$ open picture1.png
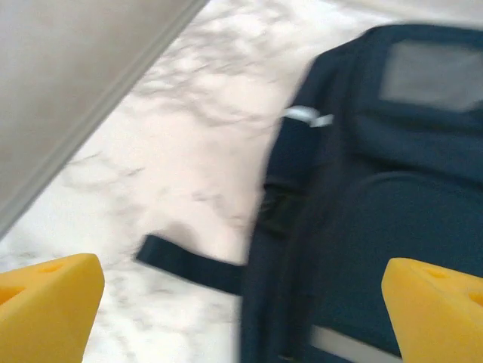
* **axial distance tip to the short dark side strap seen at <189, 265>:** 11.7 centimetres
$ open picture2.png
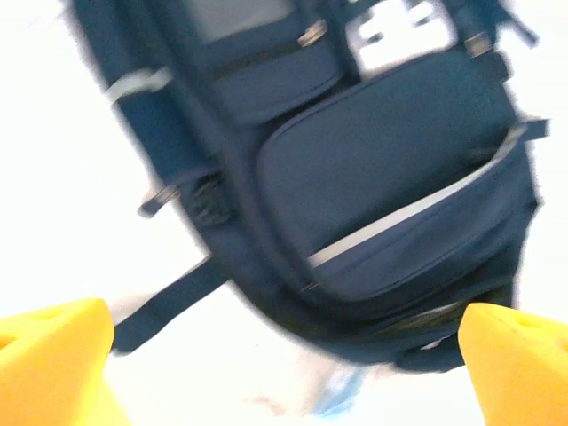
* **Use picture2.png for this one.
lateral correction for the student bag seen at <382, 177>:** right
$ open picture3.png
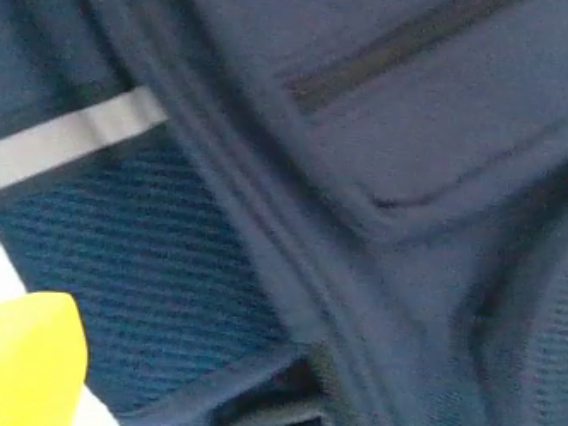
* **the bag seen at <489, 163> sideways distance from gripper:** right: 3.4 centimetres
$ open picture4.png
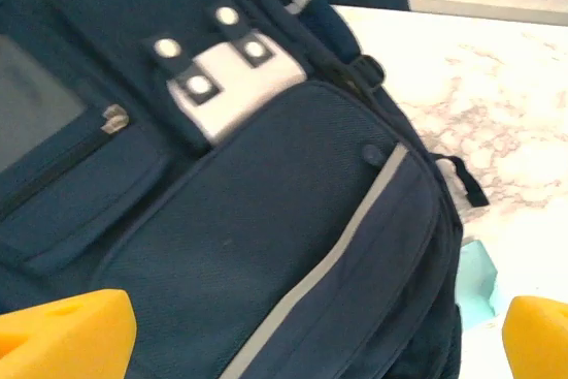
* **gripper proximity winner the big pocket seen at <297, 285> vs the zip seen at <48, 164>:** the big pocket
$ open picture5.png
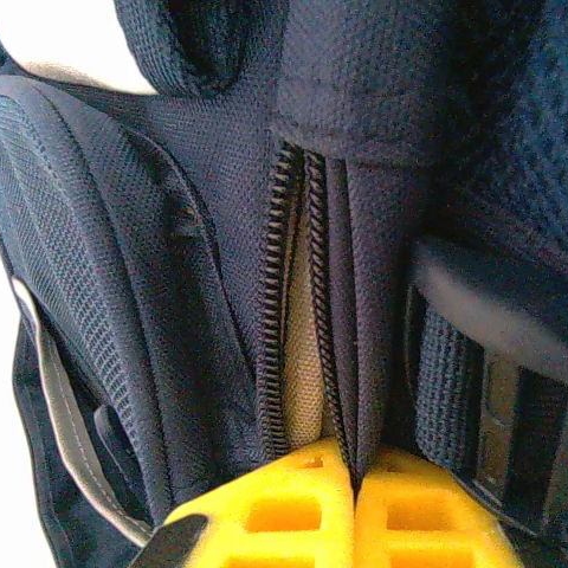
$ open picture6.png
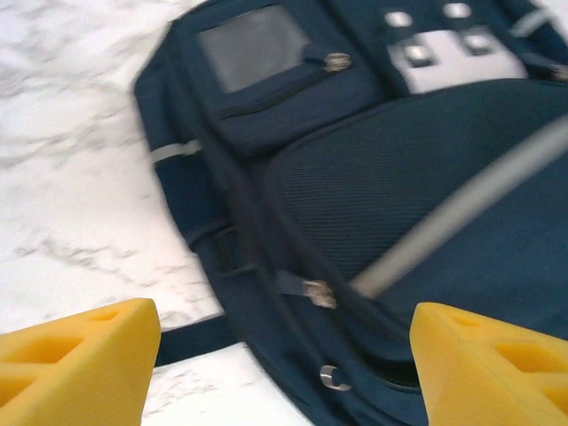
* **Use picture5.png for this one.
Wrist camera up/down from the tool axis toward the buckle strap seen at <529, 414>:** up
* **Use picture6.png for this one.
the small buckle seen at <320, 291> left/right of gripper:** right
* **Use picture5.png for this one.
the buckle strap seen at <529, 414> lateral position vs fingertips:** right: 2.4 centimetres
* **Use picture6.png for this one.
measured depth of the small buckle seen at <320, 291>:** 17.9 centimetres
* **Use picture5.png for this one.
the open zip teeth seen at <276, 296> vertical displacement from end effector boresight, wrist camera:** up: 3.6 centimetres
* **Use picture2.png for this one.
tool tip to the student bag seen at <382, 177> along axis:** 19.0 centimetres
